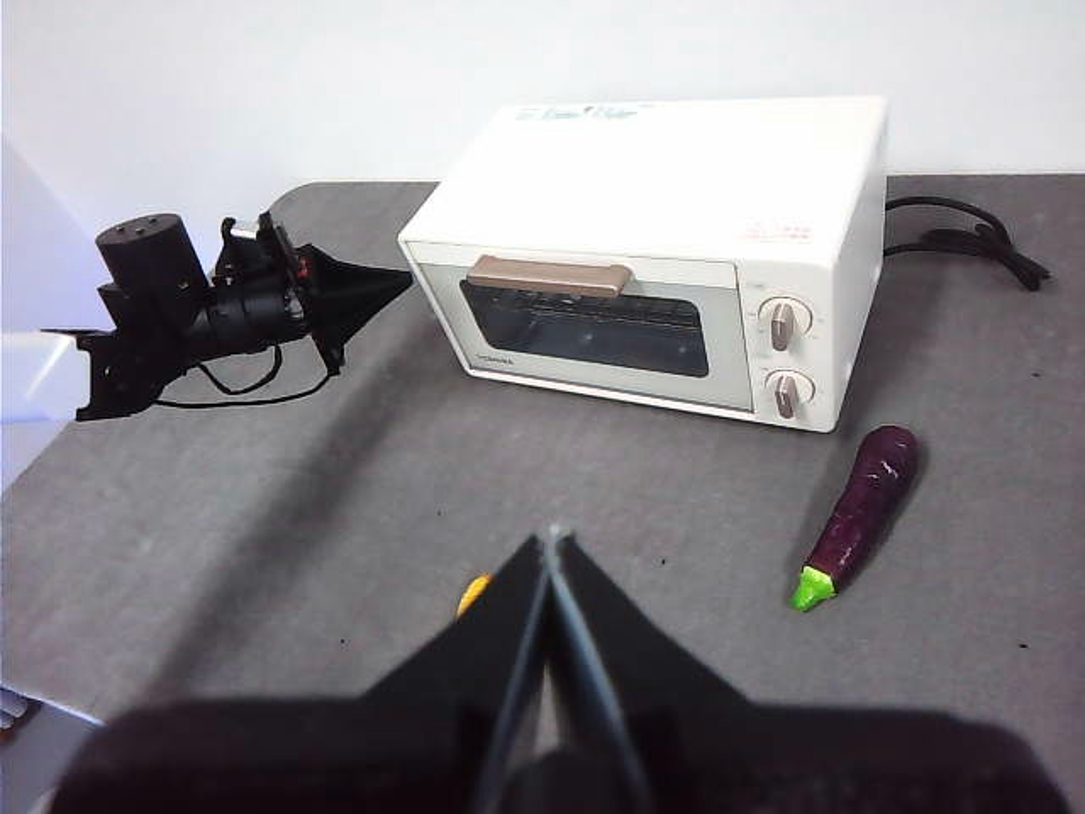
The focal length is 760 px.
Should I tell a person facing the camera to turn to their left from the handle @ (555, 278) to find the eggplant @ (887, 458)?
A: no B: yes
B
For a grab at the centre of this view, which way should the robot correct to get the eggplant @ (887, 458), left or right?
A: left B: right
B
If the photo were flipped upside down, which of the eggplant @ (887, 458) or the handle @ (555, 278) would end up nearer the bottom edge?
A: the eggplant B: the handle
B
